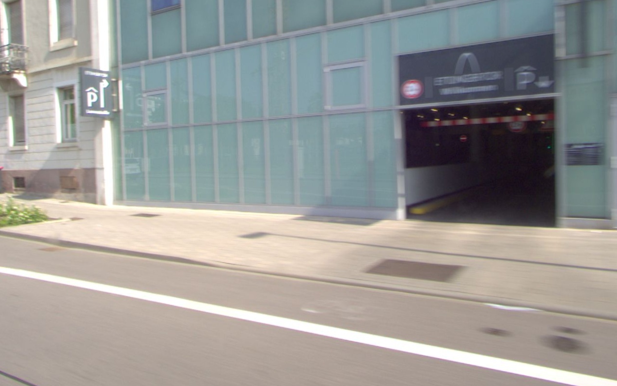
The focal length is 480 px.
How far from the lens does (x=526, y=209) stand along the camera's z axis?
43.2 ft

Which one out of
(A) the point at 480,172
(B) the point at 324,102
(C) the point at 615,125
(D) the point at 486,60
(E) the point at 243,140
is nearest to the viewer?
(C) the point at 615,125

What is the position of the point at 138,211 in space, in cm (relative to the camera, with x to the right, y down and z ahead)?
(-520, 55, 1444)

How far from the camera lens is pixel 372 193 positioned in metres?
11.5

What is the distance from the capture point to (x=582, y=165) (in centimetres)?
925

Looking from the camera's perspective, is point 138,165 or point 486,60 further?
point 138,165

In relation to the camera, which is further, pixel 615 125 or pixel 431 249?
pixel 615 125

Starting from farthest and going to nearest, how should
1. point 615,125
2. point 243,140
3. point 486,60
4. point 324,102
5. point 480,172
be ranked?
point 480,172 → point 243,140 → point 324,102 → point 486,60 → point 615,125

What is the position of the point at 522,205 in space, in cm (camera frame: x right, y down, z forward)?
(615, 35, 1396)

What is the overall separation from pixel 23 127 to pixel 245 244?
49.1ft

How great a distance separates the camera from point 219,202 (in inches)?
549

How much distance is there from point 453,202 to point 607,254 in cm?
757

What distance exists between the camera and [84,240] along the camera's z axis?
9809 mm

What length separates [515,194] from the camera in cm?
1802

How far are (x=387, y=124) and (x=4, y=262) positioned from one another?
8.16 m

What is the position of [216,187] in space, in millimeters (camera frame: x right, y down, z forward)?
(-2715, -153, 13924)

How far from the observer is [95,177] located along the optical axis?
16498 mm

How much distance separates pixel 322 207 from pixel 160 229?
13.1ft

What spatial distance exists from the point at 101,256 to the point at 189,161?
609cm

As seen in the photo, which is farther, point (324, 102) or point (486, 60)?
point (324, 102)

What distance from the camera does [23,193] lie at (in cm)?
1890

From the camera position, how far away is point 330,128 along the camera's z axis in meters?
11.9

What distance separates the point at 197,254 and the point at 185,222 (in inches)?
148
